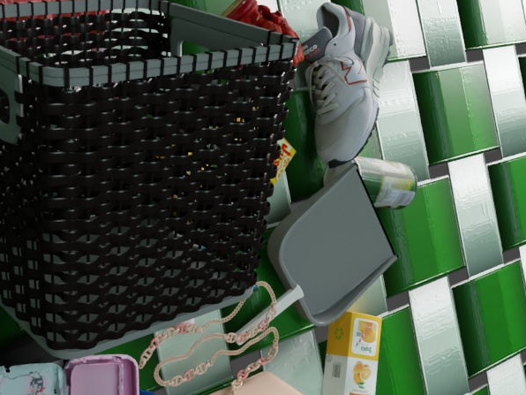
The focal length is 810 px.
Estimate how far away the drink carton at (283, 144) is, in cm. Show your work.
Opposite edges: (236, 117), (275, 185)
True span ≈ 9.8 cm
Span in pixels = √((275 - 236)² + (185 - 117)²) = 78 px
Distance from the camera = focal length · true span / span in pixels = 810 · 9.8 / 78 = 101.8 cm
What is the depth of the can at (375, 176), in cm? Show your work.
Opposite edges: (324, 175), (416, 191)
True span ≈ 12.8 cm
Span in pixels = √((416 - 324)² + (191 - 175)²) = 93 px
Distance from the camera = focal length · true span / span in pixels = 810 · 12.8 / 93 = 111.5 cm
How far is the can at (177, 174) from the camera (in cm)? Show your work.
Opposite edges: (177, 130), (177, 218)
True span ≈ 10.1 cm
Span in pixels = 218 - 130 = 88 px
Distance from the camera = focal length · true span / span in pixels = 810 · 10.1 / 88 = 93.0 cm
